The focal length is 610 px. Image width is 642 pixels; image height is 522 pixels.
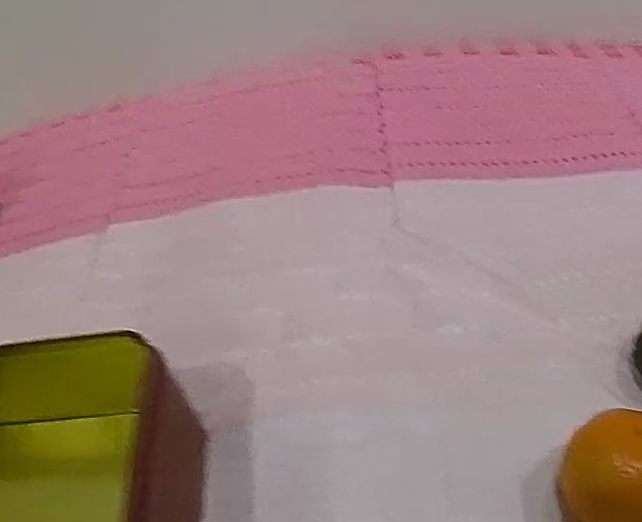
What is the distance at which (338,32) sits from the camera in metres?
0.397

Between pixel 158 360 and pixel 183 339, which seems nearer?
pixel 158 360

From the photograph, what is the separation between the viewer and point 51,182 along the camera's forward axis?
373 millimetres

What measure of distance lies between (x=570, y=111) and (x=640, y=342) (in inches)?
7.26

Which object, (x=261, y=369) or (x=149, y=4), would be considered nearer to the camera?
(x=261, y=369)

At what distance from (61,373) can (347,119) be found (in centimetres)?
22.0

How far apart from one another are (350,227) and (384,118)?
9.6cm

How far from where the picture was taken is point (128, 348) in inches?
7.53

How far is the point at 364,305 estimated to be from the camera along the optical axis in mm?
245

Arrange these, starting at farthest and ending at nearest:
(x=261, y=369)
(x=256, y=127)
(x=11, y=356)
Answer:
(x=256, y=127) → (x=261, y=369) → (x=11, y=356)

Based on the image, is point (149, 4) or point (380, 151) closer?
point (380, 151)

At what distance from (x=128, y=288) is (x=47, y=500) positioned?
0.108 metres

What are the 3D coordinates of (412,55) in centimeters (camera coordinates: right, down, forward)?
(5.7, -14.2, 39.6)

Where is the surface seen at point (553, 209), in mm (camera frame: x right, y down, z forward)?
(107, -26, 269)

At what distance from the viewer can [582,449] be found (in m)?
0.156

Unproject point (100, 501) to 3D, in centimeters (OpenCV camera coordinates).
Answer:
(-8.4, 8.2, 19.9)

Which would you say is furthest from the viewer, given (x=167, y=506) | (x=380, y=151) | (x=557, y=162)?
(x=380, y=151)

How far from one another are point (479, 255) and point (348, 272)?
5.7cm

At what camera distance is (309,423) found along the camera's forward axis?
20.9 centimetres

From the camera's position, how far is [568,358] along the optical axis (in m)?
0.210

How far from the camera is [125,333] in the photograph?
189 millimetres

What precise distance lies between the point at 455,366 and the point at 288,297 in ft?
0.256

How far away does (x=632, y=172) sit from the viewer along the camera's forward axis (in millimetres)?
282
